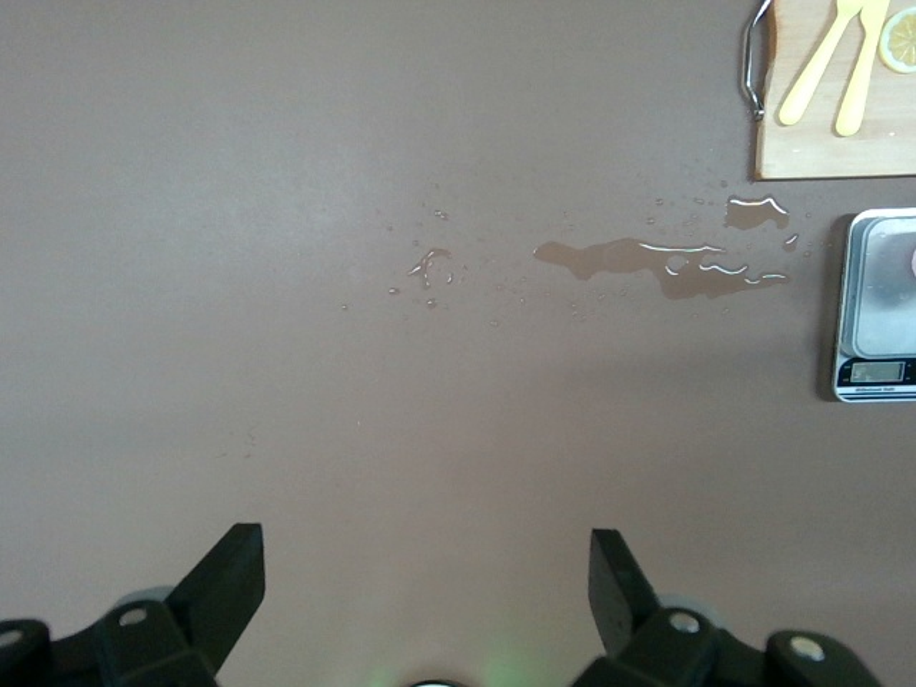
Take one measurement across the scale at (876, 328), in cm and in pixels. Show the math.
True size ≈ 20.3 cm
Edges: (874, 211), (874, 401)
Apparent size = 401 - 211 = 190 px
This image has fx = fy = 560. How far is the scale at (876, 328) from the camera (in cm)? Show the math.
Distance = focal length * true size / apparent size = 560 * 20.3 / 190 = 59.8 cm
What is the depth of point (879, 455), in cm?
63.0
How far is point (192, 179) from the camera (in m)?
0.586
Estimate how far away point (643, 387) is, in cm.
62.1
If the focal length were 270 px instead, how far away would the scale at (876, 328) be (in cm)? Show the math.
Distance = focal length * true size / apparent size = 270 * 20.3 / 190 = 28.8 cm
